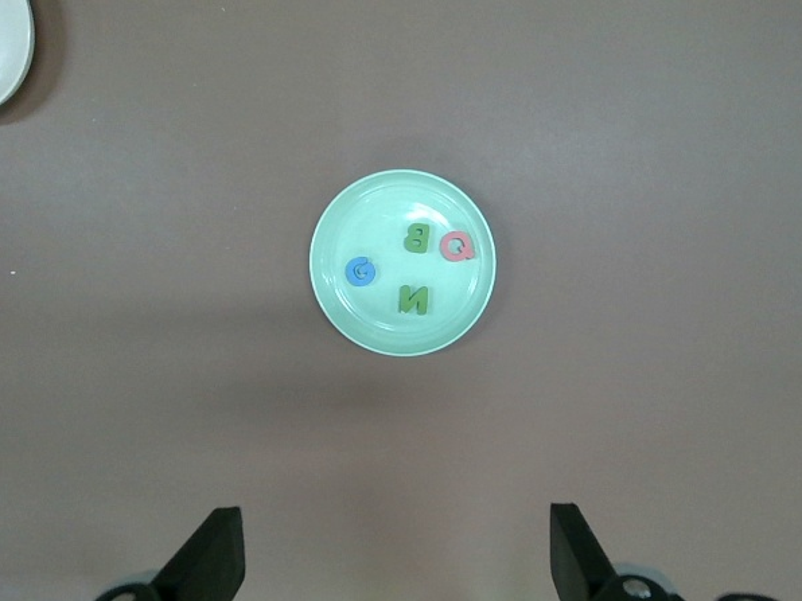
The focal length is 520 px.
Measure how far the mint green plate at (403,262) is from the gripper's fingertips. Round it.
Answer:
43 centimeters
